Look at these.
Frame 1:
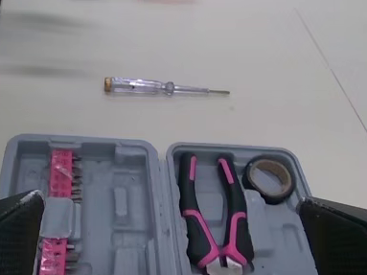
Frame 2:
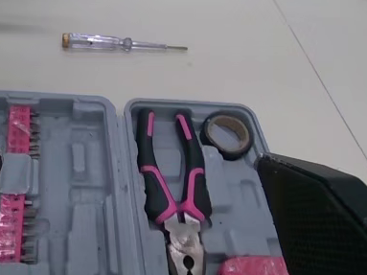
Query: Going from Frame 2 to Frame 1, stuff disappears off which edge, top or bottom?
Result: Bottom.
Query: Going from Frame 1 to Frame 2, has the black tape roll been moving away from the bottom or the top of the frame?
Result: The bottom.
